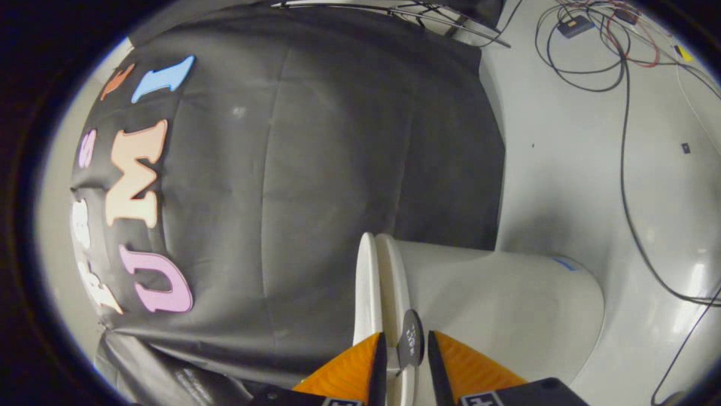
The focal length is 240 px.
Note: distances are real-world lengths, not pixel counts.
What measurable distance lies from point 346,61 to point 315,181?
0.361 m

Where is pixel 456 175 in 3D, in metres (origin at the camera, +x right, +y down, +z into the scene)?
(0.219, -0.076, 0.530)

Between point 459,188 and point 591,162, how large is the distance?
1.088 ft

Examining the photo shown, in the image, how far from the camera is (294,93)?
499 millimetres

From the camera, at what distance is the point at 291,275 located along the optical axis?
0.564m

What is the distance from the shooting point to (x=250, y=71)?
0.496 metres

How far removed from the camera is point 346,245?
1.819 ft

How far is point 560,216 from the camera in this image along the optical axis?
0.278m

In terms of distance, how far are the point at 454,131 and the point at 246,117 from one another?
504mm

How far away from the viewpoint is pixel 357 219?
54.3 cm

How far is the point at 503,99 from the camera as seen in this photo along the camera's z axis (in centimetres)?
45.9

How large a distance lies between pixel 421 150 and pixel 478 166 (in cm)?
14.6

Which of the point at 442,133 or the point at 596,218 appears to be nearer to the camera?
the point at 596,218

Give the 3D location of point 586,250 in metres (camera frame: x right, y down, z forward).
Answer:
(0.293, 0.064, 0.208)

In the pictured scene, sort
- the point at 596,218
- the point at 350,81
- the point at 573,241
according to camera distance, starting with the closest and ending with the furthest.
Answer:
the point at 596,218 < the point at 573,241 < the point at 350,81

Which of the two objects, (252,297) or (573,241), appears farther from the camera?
(252,297)

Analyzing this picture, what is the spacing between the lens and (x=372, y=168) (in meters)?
0.533

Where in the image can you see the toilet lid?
(393, 289)
